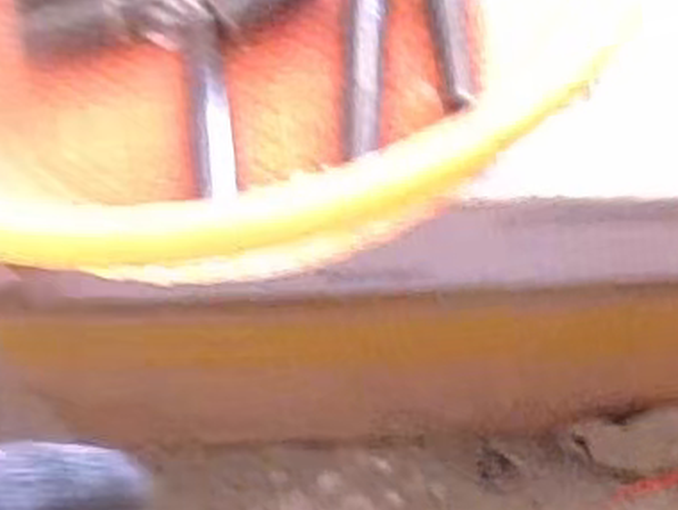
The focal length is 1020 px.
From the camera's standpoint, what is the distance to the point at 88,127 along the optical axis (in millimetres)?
511

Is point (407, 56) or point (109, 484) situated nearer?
point (109, 484)

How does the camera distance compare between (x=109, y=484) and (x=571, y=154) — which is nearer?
(x=109, y=484)

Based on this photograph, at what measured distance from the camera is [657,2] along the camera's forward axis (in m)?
0.541

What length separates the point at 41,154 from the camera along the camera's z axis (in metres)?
0.504

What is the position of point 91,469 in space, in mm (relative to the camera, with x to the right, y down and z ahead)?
(-65, 57, 273)

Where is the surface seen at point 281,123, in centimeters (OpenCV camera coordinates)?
(-2.7, -6.1, 50.5)

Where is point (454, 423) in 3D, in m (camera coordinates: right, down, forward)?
(0.080, 0.118, 0.701)

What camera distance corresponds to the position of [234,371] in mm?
696

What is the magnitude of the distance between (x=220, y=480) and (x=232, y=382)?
8.1 centimetres

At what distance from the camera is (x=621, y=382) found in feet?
2.124

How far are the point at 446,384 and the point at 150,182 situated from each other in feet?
0.908

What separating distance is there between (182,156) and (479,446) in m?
0.316

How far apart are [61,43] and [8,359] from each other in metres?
0.232

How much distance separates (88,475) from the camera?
270 mm

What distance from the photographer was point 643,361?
637 mm

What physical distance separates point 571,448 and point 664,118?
258 millimetres

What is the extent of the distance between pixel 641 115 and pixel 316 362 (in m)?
0.287

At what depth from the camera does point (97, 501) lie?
0.895 feet

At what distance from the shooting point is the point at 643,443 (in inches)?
25.82
